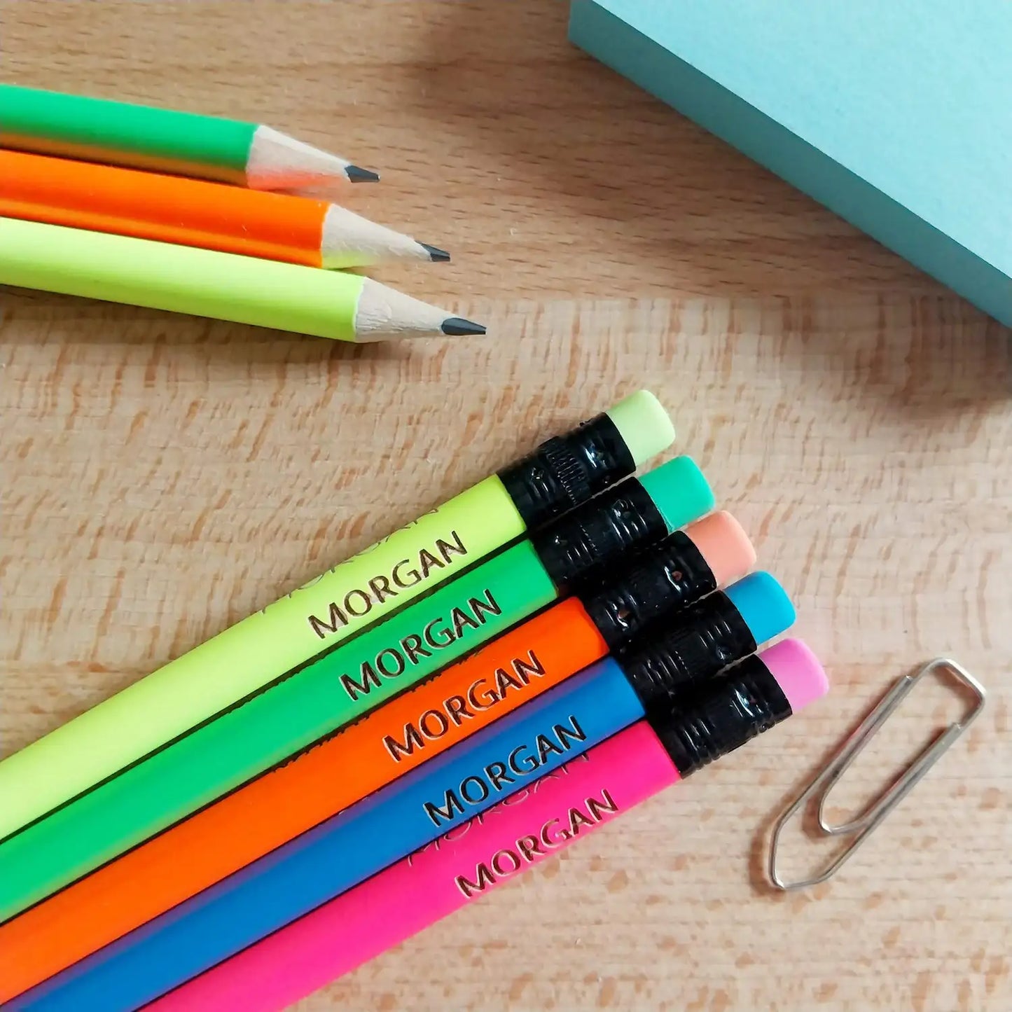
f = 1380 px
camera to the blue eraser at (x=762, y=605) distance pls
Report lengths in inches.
5.5 in.

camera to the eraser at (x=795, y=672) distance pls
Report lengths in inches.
5.6 in.

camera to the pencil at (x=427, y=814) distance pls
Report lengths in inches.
5.5 in.

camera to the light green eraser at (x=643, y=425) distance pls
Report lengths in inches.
5.6 in.

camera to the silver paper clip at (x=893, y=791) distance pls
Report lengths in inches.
5.8 in.

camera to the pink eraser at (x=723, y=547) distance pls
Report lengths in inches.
5.6 in.

